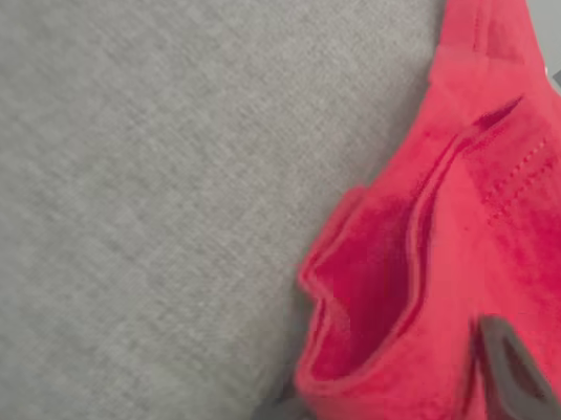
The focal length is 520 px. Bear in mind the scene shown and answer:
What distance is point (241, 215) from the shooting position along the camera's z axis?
0.107 m

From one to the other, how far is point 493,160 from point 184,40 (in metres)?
0.081

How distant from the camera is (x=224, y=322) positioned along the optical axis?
95mm

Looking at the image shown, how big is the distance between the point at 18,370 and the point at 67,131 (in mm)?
41

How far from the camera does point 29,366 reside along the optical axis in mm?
80

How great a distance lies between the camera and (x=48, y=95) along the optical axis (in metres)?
0.102

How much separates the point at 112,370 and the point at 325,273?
0.137 feet

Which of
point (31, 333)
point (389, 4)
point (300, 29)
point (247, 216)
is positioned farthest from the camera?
point (389, 4)

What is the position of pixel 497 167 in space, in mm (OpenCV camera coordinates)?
(59, -12, 136)

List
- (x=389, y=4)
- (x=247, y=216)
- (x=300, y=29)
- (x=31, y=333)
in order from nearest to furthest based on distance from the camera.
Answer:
(x=31, y=333), (x=247, y=216), (x=300, y=29), (x=389, y=4)

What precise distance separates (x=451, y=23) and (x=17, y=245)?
15.7cm

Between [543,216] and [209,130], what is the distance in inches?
3.52

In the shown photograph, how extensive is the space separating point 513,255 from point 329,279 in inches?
2.30

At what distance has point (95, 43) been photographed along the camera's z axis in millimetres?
112

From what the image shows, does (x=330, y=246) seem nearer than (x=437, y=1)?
Yes

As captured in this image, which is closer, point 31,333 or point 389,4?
point 31,333

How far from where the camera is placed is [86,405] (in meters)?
0.080

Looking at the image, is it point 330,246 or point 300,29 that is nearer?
point 330,246

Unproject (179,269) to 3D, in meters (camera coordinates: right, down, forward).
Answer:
(-0.017, 0.011, 0.096)

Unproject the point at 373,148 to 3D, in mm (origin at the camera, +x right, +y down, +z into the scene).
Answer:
(24, -16, 138)

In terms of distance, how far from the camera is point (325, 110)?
13.5cm

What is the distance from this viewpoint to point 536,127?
13.2 centimetres

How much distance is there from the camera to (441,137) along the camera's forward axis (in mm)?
140
